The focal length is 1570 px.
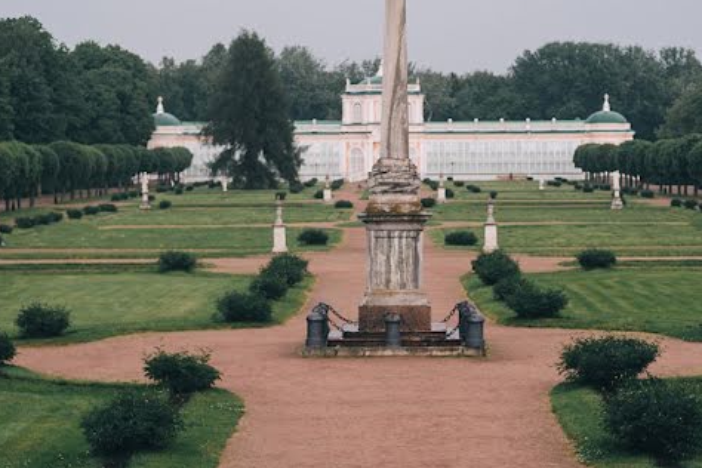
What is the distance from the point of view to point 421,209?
1274 inches

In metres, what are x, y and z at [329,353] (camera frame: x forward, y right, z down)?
(31.27, -0.43, 2.37)

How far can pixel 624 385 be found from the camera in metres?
24.6

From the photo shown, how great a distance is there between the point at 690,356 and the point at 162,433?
13.1 m

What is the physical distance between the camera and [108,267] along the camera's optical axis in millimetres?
52652

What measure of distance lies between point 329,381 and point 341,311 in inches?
412

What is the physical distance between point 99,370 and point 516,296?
11.5m

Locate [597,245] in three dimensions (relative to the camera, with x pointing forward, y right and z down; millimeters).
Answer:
(62234, 9798, 438)

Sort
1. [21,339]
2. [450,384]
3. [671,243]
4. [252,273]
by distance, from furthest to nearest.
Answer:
[671,243] → [252,273] → [21,339] → [450,384]

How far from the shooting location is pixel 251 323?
121ft

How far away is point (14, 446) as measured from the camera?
21.8m

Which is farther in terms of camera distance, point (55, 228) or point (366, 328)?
point (55, 228)

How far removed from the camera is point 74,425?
23.5 meters

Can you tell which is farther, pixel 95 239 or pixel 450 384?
pixel 95 239

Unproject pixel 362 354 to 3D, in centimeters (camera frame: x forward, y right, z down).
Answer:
(3129, 22, 241)

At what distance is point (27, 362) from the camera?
30.7 meters

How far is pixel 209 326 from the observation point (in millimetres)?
36467

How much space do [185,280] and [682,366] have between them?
2210 cm

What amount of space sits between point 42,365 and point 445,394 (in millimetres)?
8469

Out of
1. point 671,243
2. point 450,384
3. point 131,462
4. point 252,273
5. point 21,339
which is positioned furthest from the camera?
point 671,243

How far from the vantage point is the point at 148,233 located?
71.7 metres

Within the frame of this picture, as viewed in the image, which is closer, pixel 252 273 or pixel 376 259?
pixel 376 259

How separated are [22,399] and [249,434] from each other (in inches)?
191
